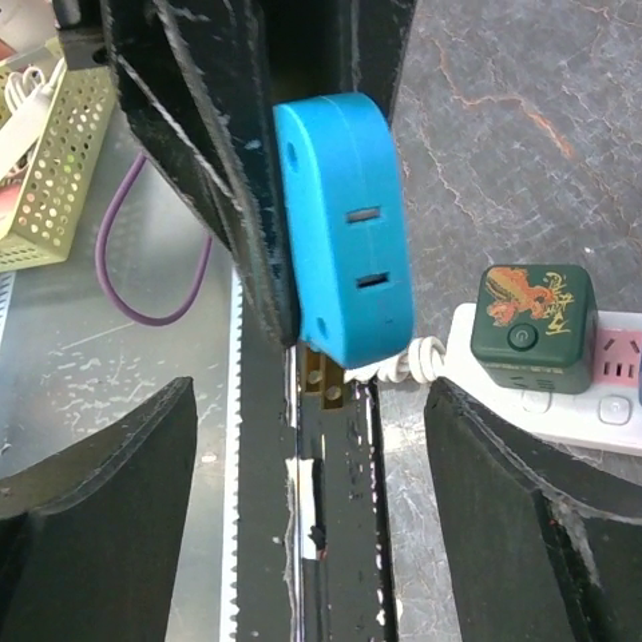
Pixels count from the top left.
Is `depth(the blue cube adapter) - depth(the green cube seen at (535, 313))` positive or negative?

negative

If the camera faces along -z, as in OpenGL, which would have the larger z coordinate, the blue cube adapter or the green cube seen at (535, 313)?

the blue cube adapter

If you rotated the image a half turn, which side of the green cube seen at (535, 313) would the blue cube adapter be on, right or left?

right

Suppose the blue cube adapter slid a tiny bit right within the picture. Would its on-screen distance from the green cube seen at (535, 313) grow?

no

